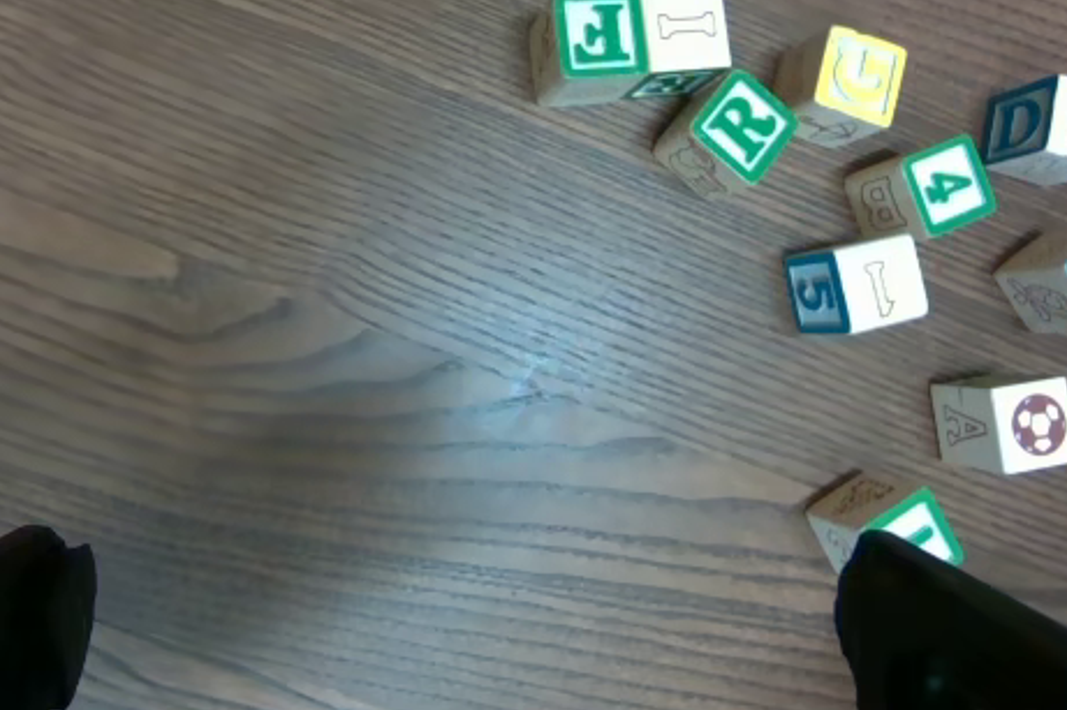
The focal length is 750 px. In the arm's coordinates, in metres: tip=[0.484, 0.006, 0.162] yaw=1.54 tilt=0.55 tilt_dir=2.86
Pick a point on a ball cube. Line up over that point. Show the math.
Ball cube: at (1035, 424)
Where the gripper would land: (362, 438)
Offset right in the image: about 0.232 m
Offset up in the image: about 0.007 m
Image right, in the arm's axes = (cos(yaw), sin(yaw)) = (cos(1.54), sin(1.54)) = (0.031, 1.000)
Image up, in the arm's axes = (-sin(yaw), cos(yaw)) = (-1.000, 0.031)
Move = offset right * image right + offset up * image up = 0.232 * (0.031, 1.000) + 0.007 * (-1.000, 0.031) = (0.000, 0.232) m
Goal = tip + move = (0.484, 0.006) + (0.000, 0.232) = (0.484, 0.238) m
Length of the move = sqrt(0.000^2 + 0.232^2) = 0.232 m
Lined up to begin with (within 0.02 m)? 0.232 >= 0.02, so no
